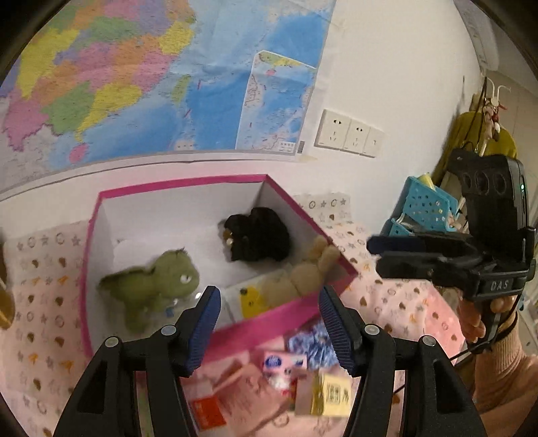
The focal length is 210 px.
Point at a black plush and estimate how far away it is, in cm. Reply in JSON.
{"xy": [259, 239], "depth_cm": 32.4}
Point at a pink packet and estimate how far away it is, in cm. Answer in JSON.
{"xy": [286, 363], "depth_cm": 20.1}
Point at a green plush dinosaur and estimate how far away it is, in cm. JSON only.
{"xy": [151, 286], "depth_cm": 20.7}
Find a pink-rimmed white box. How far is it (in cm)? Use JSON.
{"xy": [279, 314], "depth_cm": 17.9}
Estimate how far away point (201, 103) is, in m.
0.26
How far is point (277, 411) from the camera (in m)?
0.15
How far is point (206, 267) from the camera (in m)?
0.31
